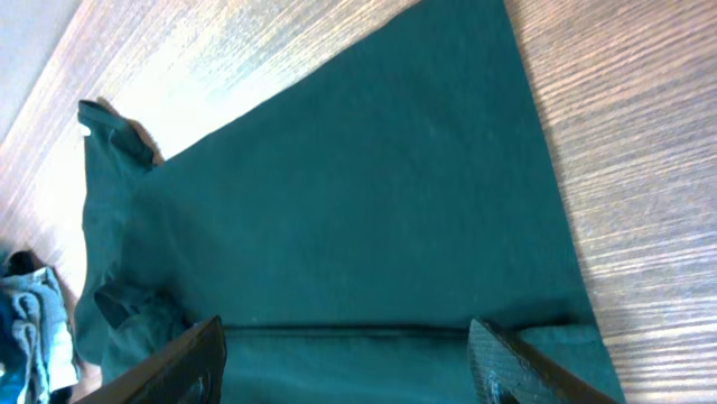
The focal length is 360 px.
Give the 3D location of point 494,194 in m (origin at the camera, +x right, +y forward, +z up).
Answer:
(0.085, 0.222, 0.004)

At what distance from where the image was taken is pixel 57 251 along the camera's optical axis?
57.0cm

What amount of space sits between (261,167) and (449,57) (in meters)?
0.178

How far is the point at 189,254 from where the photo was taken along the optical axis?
388mm

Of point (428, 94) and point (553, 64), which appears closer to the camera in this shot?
point (553, 64)

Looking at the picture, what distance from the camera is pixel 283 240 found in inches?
12.43

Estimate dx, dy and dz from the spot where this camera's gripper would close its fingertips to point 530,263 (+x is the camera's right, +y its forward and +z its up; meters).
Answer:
(0.105, 0.121, -0.002)

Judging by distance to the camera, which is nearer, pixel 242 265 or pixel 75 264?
pixel 242 265

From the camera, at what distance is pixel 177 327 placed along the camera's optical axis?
41.2 centimetres

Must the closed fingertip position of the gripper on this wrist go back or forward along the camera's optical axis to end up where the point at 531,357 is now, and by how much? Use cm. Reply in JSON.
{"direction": "back", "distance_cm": 2.5}

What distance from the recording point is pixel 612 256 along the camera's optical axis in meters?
0.195

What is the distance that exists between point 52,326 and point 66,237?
157 millimetres

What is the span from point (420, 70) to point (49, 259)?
673 mm

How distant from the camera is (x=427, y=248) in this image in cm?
24.9

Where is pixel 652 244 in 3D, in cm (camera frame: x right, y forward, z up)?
(15.3, 18.5, -2.2)

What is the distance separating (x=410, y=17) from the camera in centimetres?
23.5

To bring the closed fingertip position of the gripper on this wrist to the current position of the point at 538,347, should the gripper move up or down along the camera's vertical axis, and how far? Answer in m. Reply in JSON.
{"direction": "down", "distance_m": 0.052}

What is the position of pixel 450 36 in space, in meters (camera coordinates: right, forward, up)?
(0.059, 0.223, 0.101)

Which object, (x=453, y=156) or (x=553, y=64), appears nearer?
(x=553, y=64)

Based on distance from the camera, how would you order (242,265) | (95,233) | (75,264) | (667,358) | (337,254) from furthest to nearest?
(75,264), (95,233), (242,265), (337,254), (667,358)

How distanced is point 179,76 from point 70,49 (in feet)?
0.775

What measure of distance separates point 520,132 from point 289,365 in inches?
10.52

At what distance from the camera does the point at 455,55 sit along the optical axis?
223 mm

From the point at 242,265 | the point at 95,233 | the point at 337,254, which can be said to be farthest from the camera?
the point at 95,233

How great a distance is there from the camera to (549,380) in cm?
6.1

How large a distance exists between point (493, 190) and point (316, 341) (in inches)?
7.53

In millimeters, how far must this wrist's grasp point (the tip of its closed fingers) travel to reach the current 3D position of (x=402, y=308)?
178
